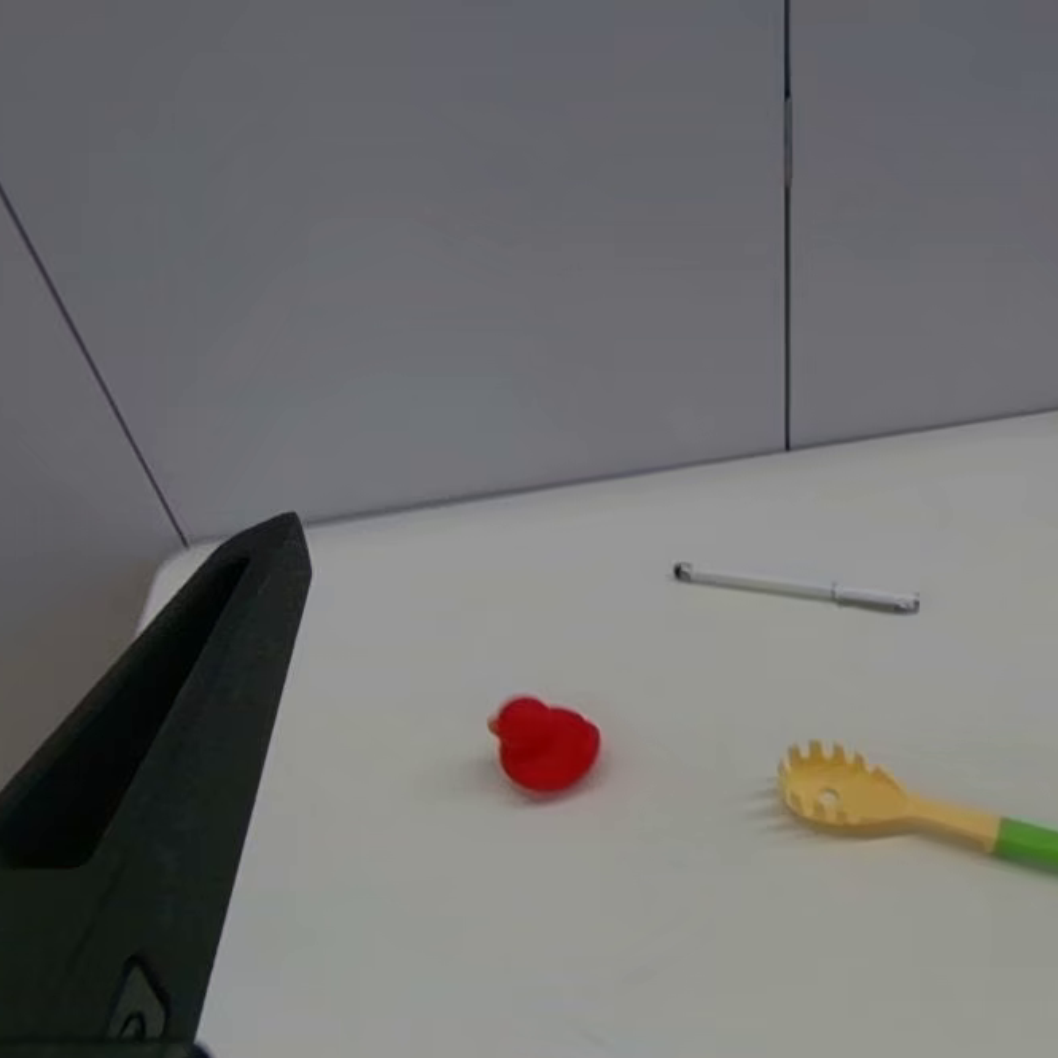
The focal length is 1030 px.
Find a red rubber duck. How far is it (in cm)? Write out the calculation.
Pixel: (546, 737)
Edge pixels: (491, 730), (591, 765)
Size in pixels = √((591 − 491)² + (765 − 730)²) = 106 px
Actual size ≈ 5.1 cm
Distance from the camera = focal length × actual size ÷ size in pixels = 1030 × 5.1 ÷ 106 = 49.6 cm
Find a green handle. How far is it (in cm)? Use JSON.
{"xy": [1034, 845], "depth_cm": 43.9}
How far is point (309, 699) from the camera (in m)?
0.566
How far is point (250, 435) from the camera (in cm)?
62.2
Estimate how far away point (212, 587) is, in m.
0.105
